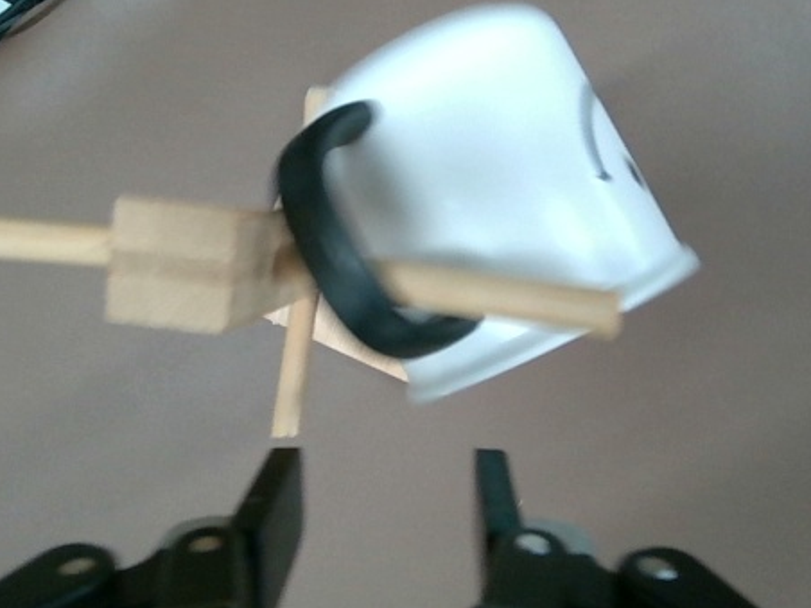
### The cup located at <503, 196>, left of the hand or right of it?
Right

### wrist camera vertical offset from the tool axis to the cup located at <503, 196>
Give it in millimeters.
Up 74 mm

### Distance from the jaw tips to the cup located at <503, 196> along the approach axis? Give it in millimeters.
18 mm

